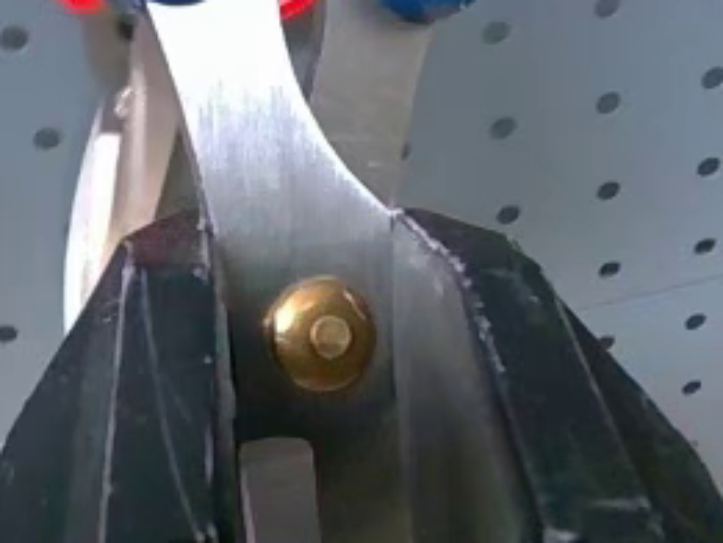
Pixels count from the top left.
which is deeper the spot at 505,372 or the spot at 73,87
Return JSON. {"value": "spot at 73,87"}
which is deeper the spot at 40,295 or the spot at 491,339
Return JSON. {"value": "spot at 40,295"}
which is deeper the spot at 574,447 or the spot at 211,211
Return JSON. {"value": "spot at 211,211"}
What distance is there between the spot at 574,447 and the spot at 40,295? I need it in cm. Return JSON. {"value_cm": 20.4}
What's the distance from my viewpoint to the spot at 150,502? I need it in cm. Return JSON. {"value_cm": 6.4}
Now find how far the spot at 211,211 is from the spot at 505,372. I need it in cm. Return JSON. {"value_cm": 3.1}
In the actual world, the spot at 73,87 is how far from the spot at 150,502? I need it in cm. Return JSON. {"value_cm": 17.3}
